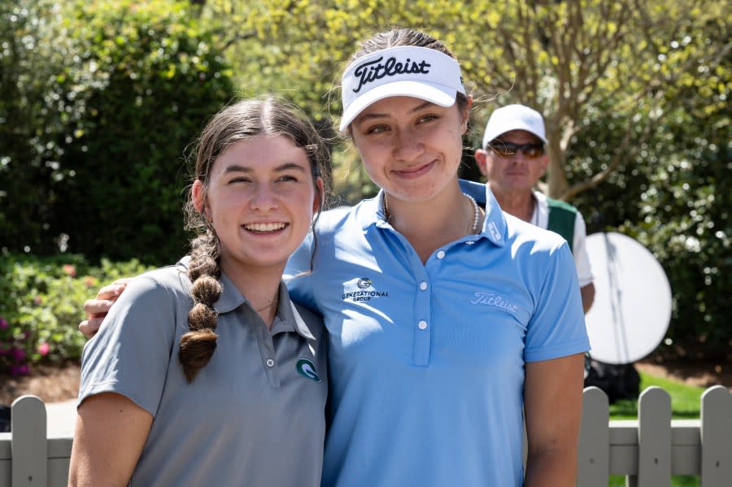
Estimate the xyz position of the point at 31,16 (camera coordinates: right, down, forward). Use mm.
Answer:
(-3814, -2586, 9656)

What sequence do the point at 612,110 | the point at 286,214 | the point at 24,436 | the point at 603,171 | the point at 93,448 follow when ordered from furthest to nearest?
1. the point at 603,171
2. the point at 612,110
3. the point at 24,436
4. the point at 286,214
5. the point at 93,448

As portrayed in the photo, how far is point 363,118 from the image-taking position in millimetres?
2375

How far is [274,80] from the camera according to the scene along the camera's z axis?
15.4m

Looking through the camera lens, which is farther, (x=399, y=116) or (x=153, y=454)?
(x=399, y=116)

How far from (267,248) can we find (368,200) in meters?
0.53

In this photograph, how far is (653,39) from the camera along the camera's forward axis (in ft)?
31.1

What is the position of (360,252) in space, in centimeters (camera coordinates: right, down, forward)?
(-1, 3, 240)

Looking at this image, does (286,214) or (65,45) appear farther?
(65,45)

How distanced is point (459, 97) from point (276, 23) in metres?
7.65

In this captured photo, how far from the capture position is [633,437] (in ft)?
10.8

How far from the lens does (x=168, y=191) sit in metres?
9.70

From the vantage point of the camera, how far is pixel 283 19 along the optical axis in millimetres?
9609

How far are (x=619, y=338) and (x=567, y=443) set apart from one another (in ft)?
15.8

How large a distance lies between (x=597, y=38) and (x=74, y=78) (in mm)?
5812

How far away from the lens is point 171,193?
973cm

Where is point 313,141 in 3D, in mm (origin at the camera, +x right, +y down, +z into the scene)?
(-153, -297, 2475)

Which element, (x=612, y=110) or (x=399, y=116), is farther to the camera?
(x=612, y=110)

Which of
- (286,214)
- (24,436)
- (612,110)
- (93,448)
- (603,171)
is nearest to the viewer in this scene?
(93,448)

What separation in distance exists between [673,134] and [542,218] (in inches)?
278

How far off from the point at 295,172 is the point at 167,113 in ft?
25.5

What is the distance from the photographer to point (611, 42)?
8445 mm

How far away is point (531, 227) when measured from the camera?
7.82 feet
